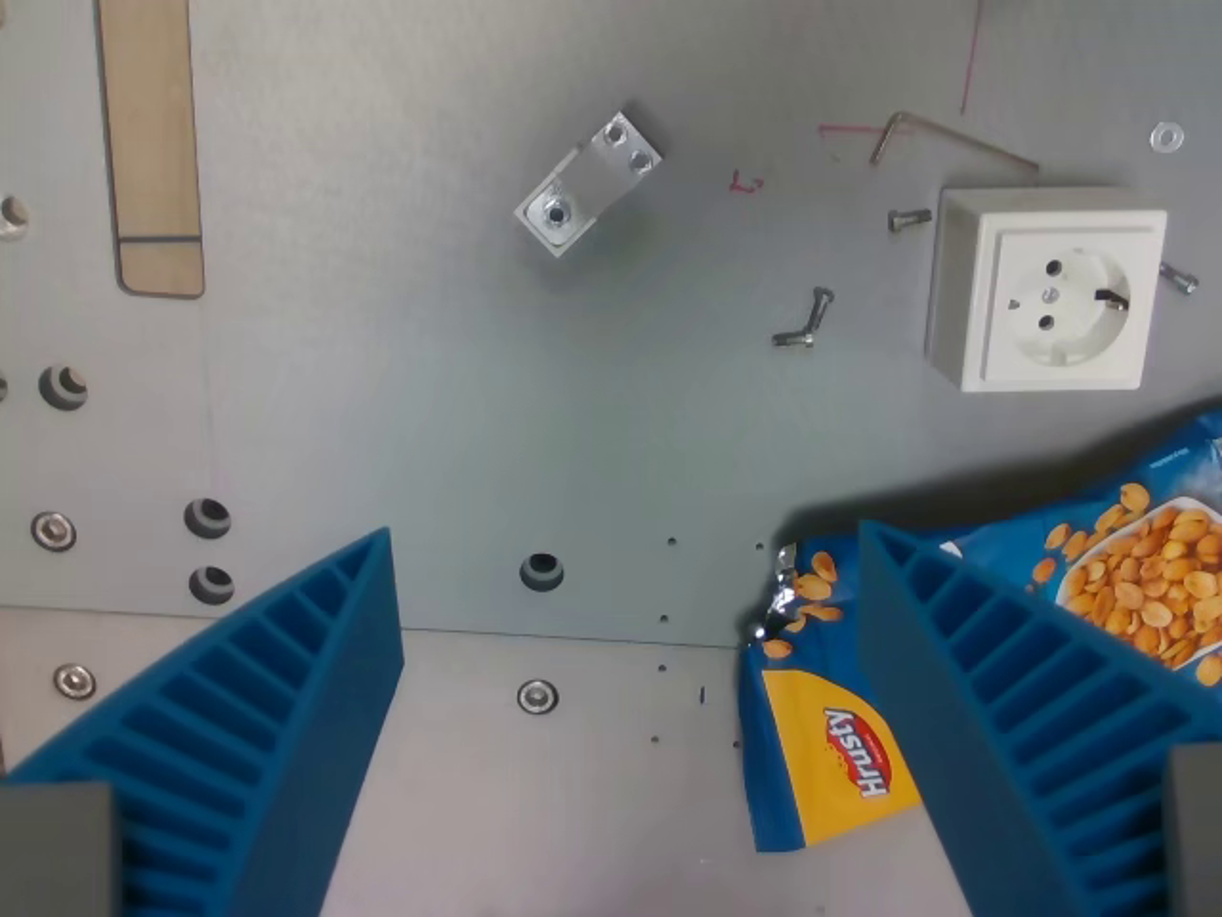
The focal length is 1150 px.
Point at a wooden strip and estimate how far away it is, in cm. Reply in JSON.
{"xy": [149, 144], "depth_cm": 33.0}
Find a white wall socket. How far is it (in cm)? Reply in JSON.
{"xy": [1047, 287], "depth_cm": 33.1}
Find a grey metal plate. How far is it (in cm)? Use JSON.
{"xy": [478, 419], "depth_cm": 36.7}
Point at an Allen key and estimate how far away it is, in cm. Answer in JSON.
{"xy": [978, 144], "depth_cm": 33.5}
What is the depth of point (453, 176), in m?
0.335
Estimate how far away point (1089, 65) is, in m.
0.326
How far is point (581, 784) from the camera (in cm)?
42.5
